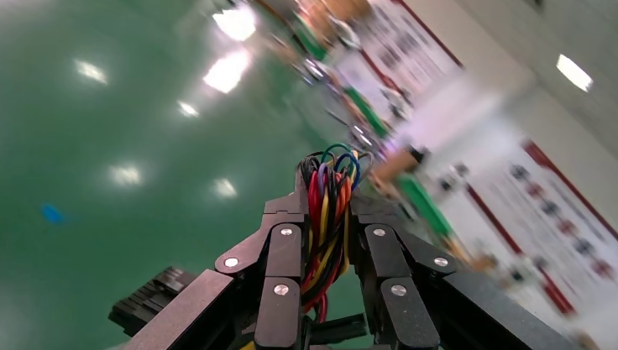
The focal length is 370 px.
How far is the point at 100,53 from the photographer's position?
2332 millimetres

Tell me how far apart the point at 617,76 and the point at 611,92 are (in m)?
0.339

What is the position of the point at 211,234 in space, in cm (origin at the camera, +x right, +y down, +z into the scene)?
(-57.1, 34.9, 212.0)

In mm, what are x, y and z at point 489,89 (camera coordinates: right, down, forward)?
(3076, -1454, 6290)

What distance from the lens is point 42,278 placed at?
4.181 ft

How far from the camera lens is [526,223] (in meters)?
6.045

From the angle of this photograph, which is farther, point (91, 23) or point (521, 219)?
point (521, 219)

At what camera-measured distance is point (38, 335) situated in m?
1.162

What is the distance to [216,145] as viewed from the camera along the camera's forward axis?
276.1 cm

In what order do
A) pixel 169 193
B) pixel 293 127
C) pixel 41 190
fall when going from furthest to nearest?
1. pixel 293 127
2. pixel 169 193
3. pixel 41 190

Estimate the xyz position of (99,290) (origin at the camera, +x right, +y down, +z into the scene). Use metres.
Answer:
(-0.825, 0.457, 1.407)

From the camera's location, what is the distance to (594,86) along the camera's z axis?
5.290 metres

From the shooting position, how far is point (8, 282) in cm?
118.7

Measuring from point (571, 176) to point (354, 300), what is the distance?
4912mm

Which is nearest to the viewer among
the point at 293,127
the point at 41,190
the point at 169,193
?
the point at 41,190

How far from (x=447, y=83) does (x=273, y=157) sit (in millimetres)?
4384

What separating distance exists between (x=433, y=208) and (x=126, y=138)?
4.531 metres

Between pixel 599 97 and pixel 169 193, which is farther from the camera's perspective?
pixel 599 97

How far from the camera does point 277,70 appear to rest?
17.291 ft

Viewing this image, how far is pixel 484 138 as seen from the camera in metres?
6.300

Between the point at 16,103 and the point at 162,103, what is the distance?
0.978m

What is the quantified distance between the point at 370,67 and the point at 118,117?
5.474 m

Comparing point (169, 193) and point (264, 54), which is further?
point (264, 54)
